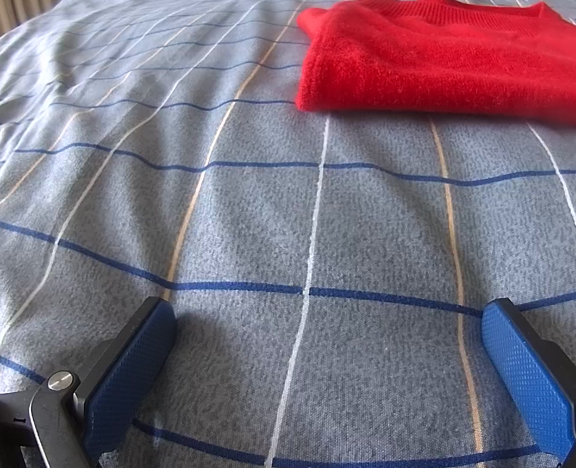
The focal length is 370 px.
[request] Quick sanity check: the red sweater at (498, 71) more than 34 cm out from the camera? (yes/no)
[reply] No
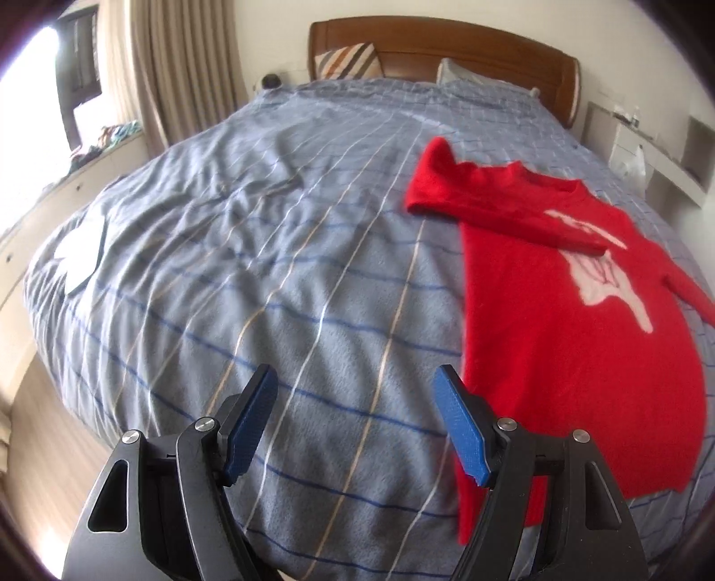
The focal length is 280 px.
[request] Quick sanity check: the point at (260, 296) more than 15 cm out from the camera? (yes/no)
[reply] Yes
